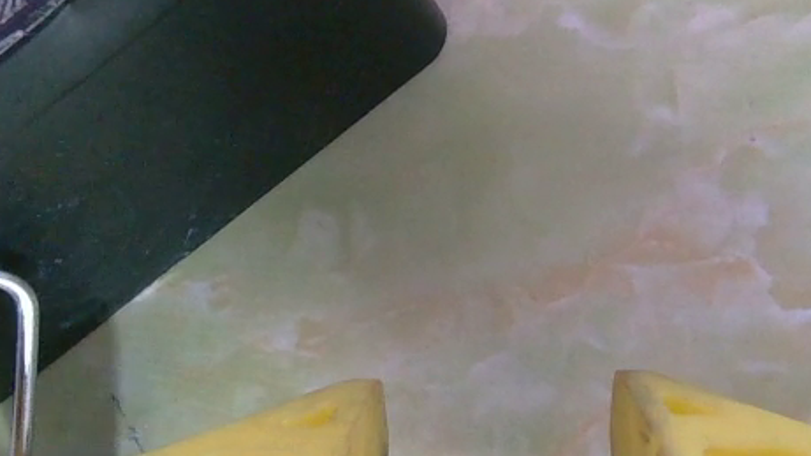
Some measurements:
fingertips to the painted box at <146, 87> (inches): 4
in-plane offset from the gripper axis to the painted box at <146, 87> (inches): left by 3, then up by 1
